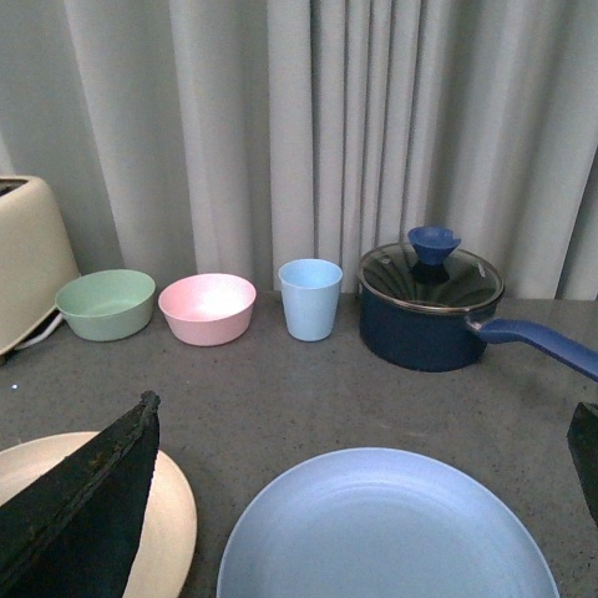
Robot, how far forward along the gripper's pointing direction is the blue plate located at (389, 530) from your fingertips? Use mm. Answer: Projected onto the approach axis, the distance from the fingertips to the blue plate located at (389, 530) comes to 167 millimetres.
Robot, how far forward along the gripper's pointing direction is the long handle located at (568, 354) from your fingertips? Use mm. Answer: Projected onto the approach axis, the distance from the fingertips to the long handle located at (568, 354) comes to 287 millimetres.
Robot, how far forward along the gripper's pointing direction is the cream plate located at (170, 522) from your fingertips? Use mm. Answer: Projected onto the approach axis, the distance from the fingertips to the cream plate located at (170, 522) comes to 157 millimetres.
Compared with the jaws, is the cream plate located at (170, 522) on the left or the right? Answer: To bring the tool in line with the cream plate located at (170, 522), nudge it left.
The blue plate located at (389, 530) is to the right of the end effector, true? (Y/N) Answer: Y
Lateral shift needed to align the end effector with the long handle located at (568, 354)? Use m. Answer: To line the gripper up with the long handle located at (568, 354), it needs to move 0.215 metres right.
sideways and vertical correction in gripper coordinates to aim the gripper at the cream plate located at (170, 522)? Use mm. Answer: The alignment correction needed for the cream plate located at (170, 522) in gripper coordinates is 118 millimetres left and 250 millimetres down.
